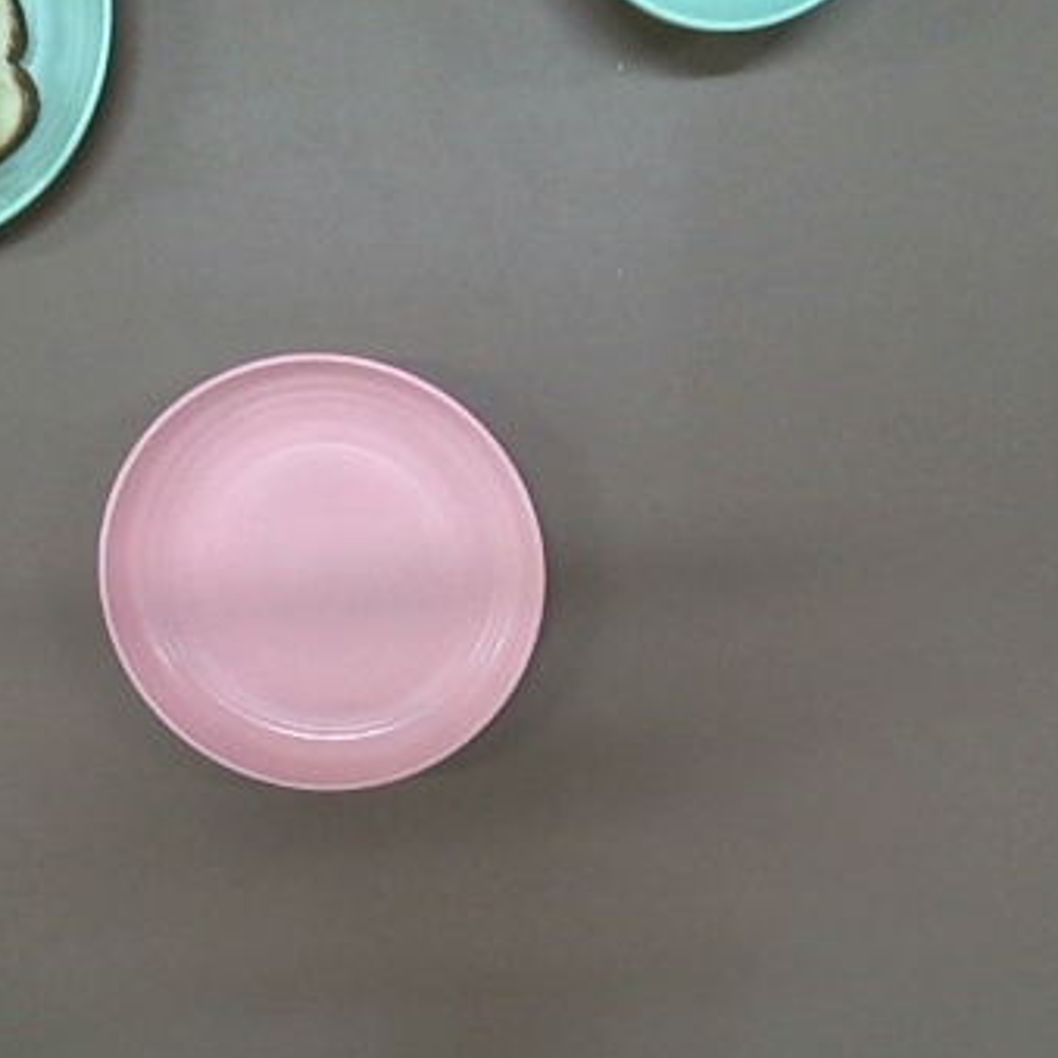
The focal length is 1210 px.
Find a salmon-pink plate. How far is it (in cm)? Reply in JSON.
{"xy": [323, 575], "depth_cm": 55.7}
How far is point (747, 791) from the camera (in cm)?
58.8
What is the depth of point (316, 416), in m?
0.535
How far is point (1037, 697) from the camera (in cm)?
57.5
